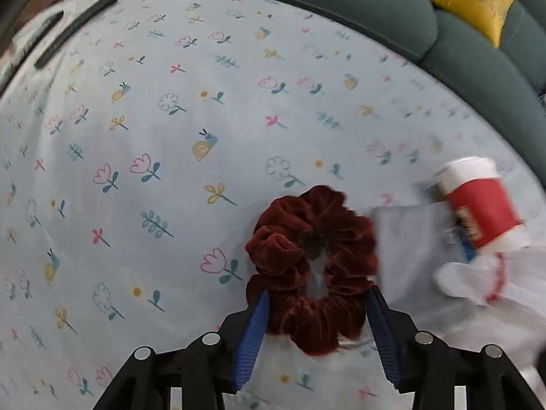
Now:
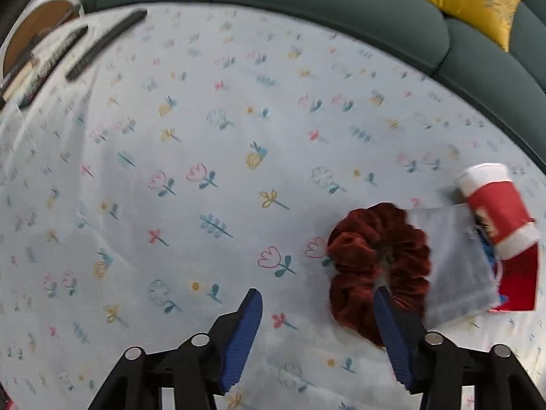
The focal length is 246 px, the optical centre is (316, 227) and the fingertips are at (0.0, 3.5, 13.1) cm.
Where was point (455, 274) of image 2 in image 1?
[430, 280]
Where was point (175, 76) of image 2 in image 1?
[134, 60]
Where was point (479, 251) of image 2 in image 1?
[460, 256]
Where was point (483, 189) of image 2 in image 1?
[466, 186]
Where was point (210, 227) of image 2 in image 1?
[151, 225]
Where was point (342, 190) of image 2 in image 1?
[300, 183]
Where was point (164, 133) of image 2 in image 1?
[114, 121]
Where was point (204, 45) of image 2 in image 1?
[168, 26]
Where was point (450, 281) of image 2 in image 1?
[424, 288]
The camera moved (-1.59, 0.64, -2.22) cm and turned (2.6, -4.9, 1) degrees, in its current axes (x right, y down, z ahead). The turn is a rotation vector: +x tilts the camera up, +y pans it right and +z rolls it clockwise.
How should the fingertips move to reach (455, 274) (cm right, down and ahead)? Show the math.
Same point in image 1: (430, 280)
Lens distortion: significant, but it mostly cancels in the depth
Corrected for the turn = (430, 280) rotated by (-2.6, 4.9, -1) degrees = (459, 292)
Shift in y = 292 - 274 = 18 px
Pixels from centre = 292 - 227 = 65 px
Depth = (focal length · move down - pixels from centre · move ahead) / shift = (246 · 0.64 - 65 · (-2.22)) / 18 = (157.44 - (-144.3)) / 18 = 301.74 / 18 = 16.8 cm
Right of the camera ≈ 10.9 cm
Down from the camera ≈ 3.6 cm
From the fingertips = (right, down, depth) - fingertips = (10.9, 3.6, 16.8) - (0.0, 3.5, 13.1) = (10.9, 0.1, 3.7) cm
If I closed now, would that point be between the fingertips? no
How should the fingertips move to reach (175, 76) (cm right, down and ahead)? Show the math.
Same point in image 1: (134, 60)
Lens distortion: too large to triangulate
Estimated depth ≈ 17.0 cm
Right of the camera ≈ -13.3 cm
Down from the camera ≈ -14.2 cm
From the fingertips = (right, down, depth) - fingertips = (-13.3, -14.2, 17.0) - (0.0, 3.5, 13.1) = (-13.3, -17.7, 3.9) cm
If I closed now, would that point be between the fingertips? no
